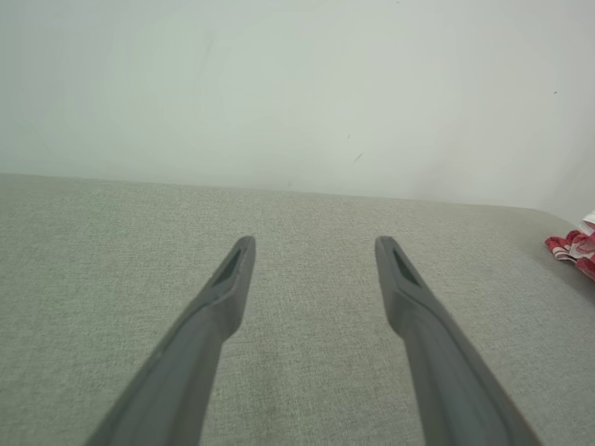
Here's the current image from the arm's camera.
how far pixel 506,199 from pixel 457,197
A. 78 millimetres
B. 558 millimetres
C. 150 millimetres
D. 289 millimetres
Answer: C.
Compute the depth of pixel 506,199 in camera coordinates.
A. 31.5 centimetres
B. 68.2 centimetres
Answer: B.
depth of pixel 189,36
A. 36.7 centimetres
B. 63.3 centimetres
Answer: A.
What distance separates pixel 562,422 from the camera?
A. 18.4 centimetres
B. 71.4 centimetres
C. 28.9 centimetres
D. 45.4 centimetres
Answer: A.
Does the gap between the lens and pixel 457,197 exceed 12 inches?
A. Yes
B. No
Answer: A.
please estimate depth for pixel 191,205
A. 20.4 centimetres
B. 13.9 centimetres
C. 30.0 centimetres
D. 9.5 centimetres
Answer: C.
